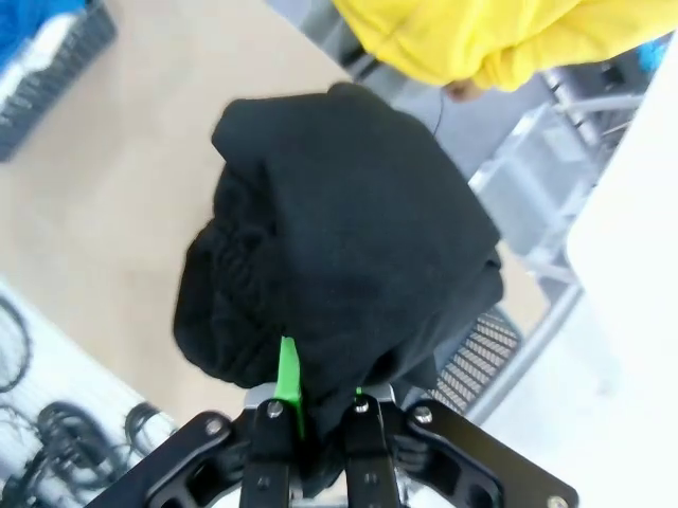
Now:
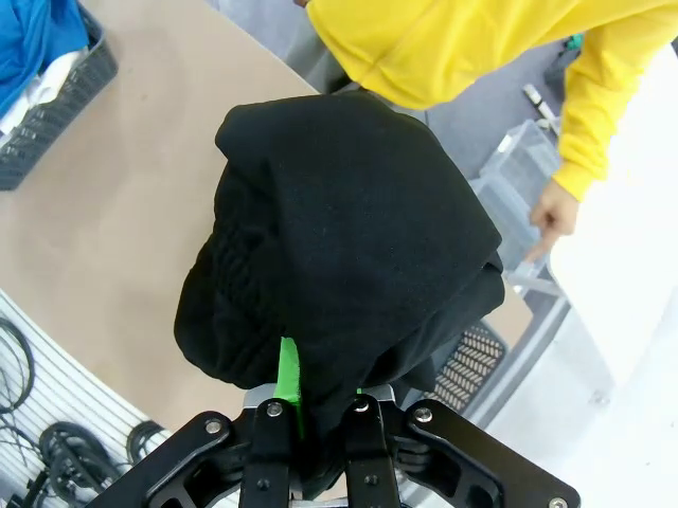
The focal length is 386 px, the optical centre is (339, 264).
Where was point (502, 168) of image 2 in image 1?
[518, 151]
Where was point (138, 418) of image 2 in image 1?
[136, 399]
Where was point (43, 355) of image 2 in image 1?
[40, 333]
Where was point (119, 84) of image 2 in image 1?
[118, 49]
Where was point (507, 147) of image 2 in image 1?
[523, 130]
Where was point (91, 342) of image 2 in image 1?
[86, 321]
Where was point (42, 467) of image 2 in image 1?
[40, 447]
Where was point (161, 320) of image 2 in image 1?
[159, 303]
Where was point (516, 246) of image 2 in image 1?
[529, 230]
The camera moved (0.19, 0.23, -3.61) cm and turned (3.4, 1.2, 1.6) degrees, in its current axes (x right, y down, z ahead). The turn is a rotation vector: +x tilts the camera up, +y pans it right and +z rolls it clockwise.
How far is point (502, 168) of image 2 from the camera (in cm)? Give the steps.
In image 1: (518, 151)
Lens distortion: too large to triangulate
Estimated depth ~ 166.2 cm
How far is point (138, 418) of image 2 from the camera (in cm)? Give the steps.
In image 1: (136, 399)
Lens distortion: too large to triangulate
Estimated depth ~ 68.9 cm
